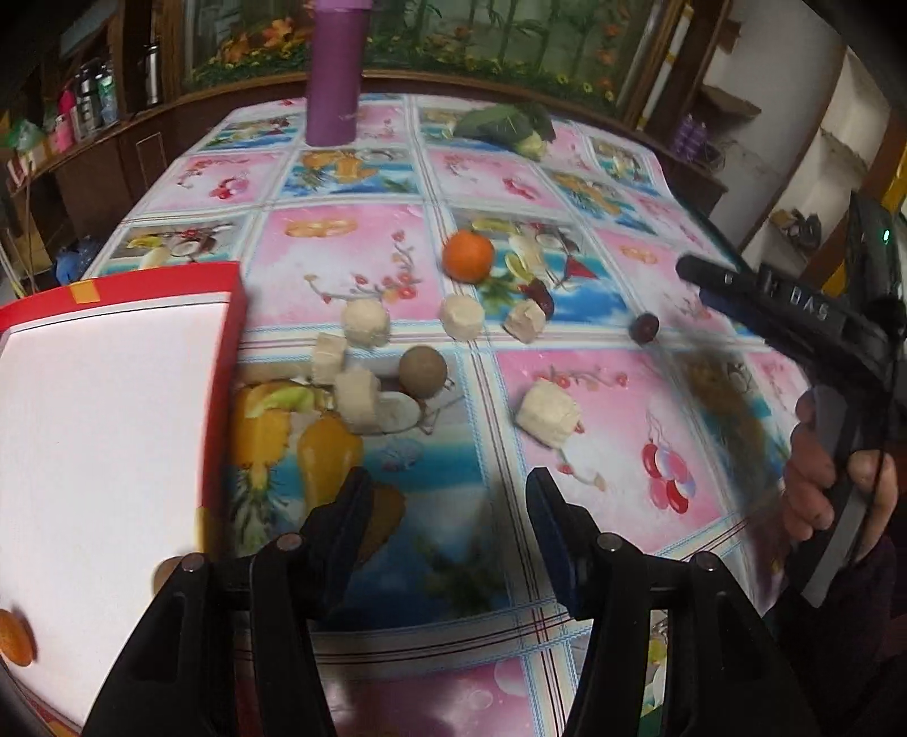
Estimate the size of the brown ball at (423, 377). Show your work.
Real size: about 2.5 cm
Edges: (423, 346), (423, 399)
Apparent size = 399 - 346 = 53 px
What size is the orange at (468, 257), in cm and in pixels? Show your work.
Real size: about 3.1 cm
Edges: (443, 250), (492, 264)
Apparent size = sqrt((492 - 443)^2 + (264 - 250)^2) = 51 px
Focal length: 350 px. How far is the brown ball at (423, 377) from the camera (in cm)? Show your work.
Distance = focal length * real size / apparent size = 350 * 2.5 / 53 = 16.5 cm
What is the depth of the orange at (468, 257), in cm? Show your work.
Distance = focal length * real size / apparent size = 350 * 3.1 / 51 = 21.3 cm
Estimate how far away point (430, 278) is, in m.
0.214
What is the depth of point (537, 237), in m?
0.265
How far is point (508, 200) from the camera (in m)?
0.295
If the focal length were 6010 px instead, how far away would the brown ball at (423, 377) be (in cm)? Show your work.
Distance = focal length * real size / apparent size = 6010 * 2.5 / 53 = 283.5 cm
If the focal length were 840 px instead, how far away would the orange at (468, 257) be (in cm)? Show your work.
Distance = focal length * real size / apparent size = 840 * 3.1 / 51 = 51.1 cm
